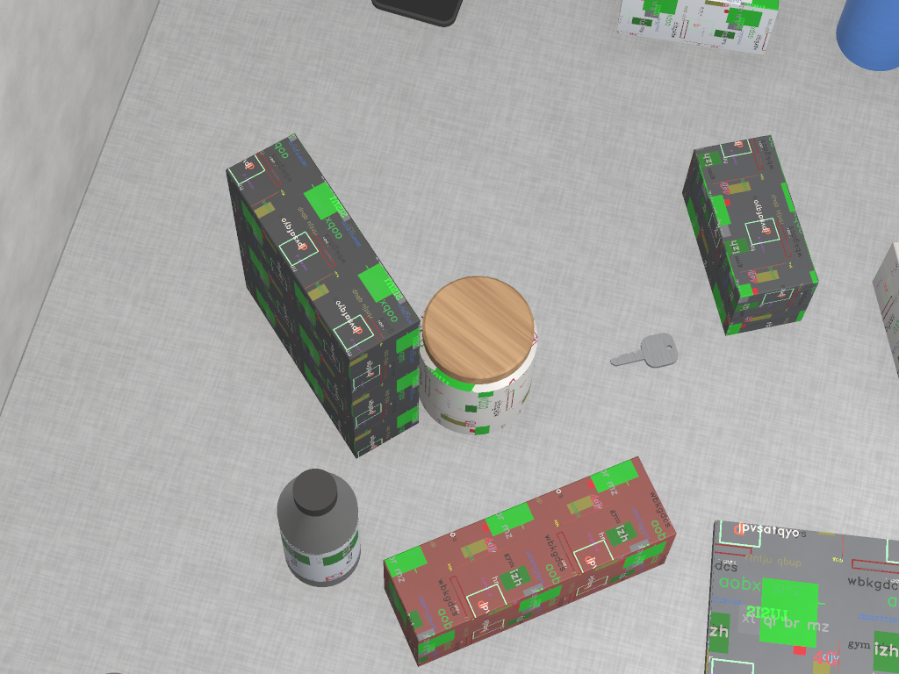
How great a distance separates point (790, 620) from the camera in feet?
4.73

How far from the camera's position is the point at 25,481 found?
148.2 centimetres

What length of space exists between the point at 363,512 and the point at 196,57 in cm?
41.7

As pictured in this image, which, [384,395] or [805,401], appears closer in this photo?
[384,395]

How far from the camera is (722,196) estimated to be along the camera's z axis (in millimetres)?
1505

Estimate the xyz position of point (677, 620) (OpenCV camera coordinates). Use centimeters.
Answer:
(16.7, 20.8, 145.0)

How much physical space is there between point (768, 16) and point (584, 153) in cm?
18.3

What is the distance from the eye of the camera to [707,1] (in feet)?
5.19

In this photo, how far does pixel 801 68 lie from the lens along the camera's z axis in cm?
163.7

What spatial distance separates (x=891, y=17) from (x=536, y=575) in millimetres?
540

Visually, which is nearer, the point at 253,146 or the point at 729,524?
the point at 729,524

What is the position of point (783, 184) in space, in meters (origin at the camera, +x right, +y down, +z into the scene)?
(0.255, -0.116, 1.510)

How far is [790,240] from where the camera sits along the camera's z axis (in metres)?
1.49

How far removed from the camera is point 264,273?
1.44m

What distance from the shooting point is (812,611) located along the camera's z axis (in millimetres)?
1444

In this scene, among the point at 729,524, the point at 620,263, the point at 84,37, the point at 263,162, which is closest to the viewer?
the point at 263,162

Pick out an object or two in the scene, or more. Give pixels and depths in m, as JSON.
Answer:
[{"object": "bottle", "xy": [320, 527], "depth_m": 1.353}, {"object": "key", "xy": [651, 352], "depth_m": 1.530}]

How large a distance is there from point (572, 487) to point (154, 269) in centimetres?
38.5
